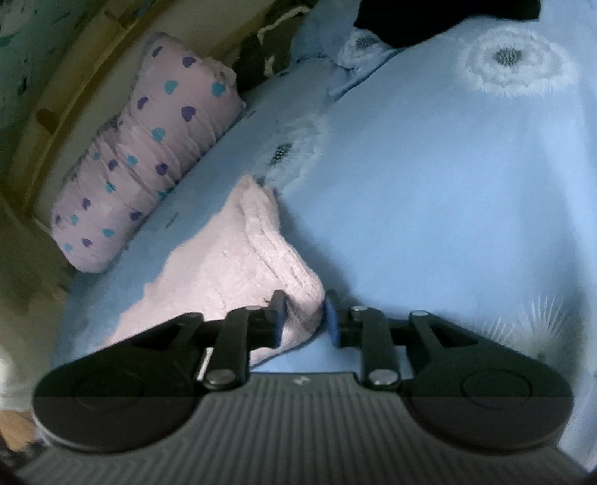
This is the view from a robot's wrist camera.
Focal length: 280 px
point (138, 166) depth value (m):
0.687
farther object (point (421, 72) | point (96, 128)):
point (96, 128)
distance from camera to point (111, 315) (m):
0.539
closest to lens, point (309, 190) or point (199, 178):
point (309, 190)
